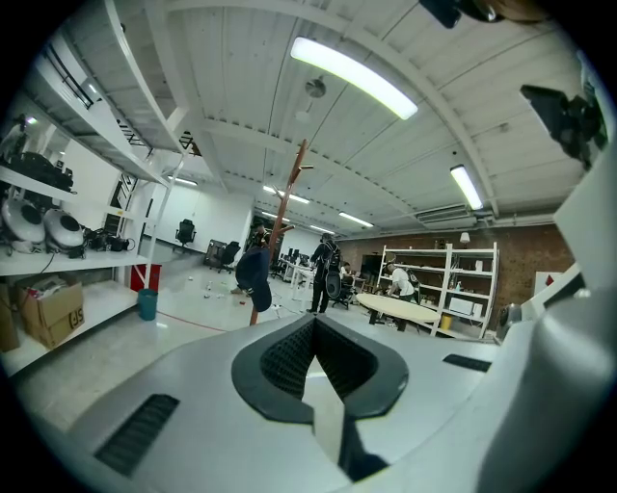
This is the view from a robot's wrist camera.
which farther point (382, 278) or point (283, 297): point (382, 278)
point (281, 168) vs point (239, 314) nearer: point (239, 314)
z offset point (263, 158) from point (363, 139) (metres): 1.0
